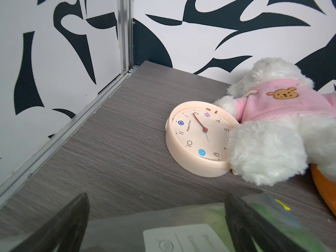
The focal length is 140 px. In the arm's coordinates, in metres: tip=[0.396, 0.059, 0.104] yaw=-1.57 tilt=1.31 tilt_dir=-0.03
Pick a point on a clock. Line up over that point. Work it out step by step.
Clock: at (199, 137)
Spot straight below the gripper: (145, 232)
Offset right in the image: about 0.071 m
Offset up in the image: about 0.099 m
Image right, in the arm's axes = (cos(yaw), sin(yaw)) = (cos(-1.57), sin(-1.57)) = (0.001, -1.000)
Image up, in the arm's axes = (-sin(yaw), cos(yaw)) = (1.000, 0.001)
Move = offset right * image right + offset up * image up = 0.071 * (0.001, -1.000) + 0.099 * (1.000, 0.001) = (0.099, -0.071) m
Target = tip + move = (0.396, 0.059) + (0.099, -0.071) = (0.495, -0.012) m
Length of the move = sqrt(0.099^2 + (-0.071)^2) = 0.122 m
Lined up already (within 0.02 m)? 0.122 >= 0.02, so no
